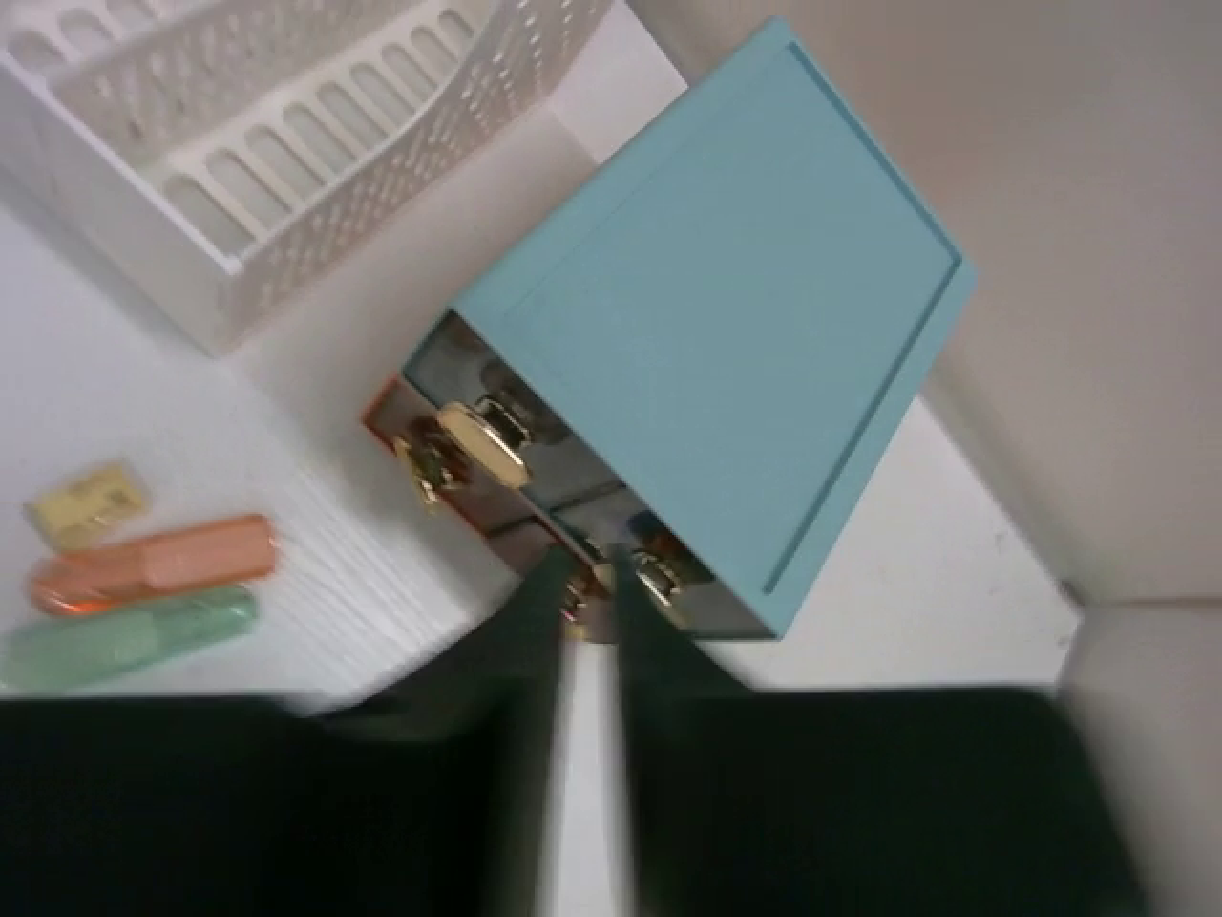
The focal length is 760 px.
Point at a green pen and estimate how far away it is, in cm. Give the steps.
Position in the image: (48, 658)
Edges: (122, 608), (134, 670)
Size in pixels = sqrt((134 - 122)^2 + (670 - 608)^2) = 63 px
Real size: about 2.4 cm
Depth = focal length * real size / size in pixels = 760 * 2.4 / 63 = 29.0 cm
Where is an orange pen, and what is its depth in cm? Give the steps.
Position in the image: (222, 553)
Edges: (146, 540), (159, 596)
Size in pixels = sqrt((159 - 146)^2 + (596 - 540)^2) = 57 px
Real size: about 2.3 cm
Depth = focal length * real size / size in pixels = 760 * 2.3 / 57 = 30.7 cm
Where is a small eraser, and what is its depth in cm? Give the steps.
Position in the image: (96, 501)
Edges: (75, 480), (102, 535)
Size in pixels = sqrt((102 - 75)^2 + (535 - 480)^2) = 61 px
Real size: about 2.4 cm
Depth = focal length * real size / size in pixels = 760 * 2.4 / 61 = 29.9 cm
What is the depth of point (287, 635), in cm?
32.2
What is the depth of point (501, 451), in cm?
25.8
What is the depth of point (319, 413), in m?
0.349
